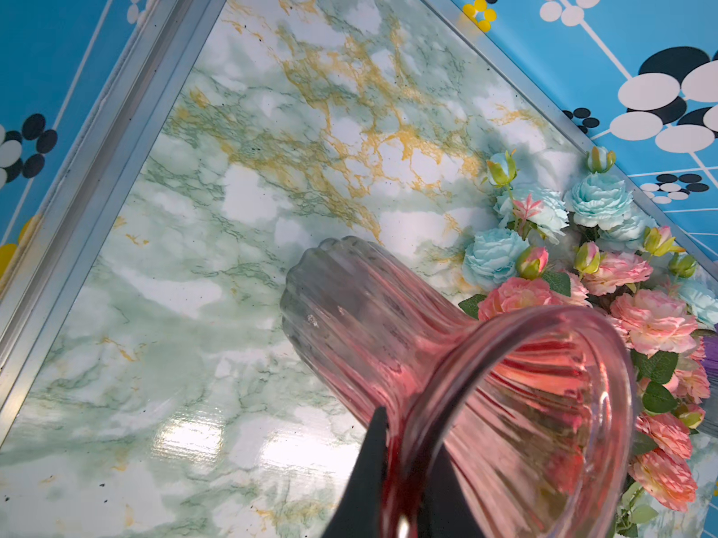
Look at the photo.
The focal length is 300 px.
which is nearer, the surface at x=66, y=307 or the surface at x=457, y=165
Answer: the surface at x=66, y=307
How far into the scene is the surface at x=179, y=348, counting from the camera?
Answer: 26.5 cm
what is distance of the surface at x=39, y=426 to the camera
Answer: 24.7 cm
Of the surface at x=556, y=109 and the surface at x=64, y=20, which lies nearer to the camera?
Answer: the surface at x=64, y=20
Please report the distance between the lens and the surface at x=457, y=204.
Answer: 32.2 cm
Taking depth into account, what's the distance between the surface at x=64, y=20 and the surface at x=457, y=204?
Answer: 32.2 cm
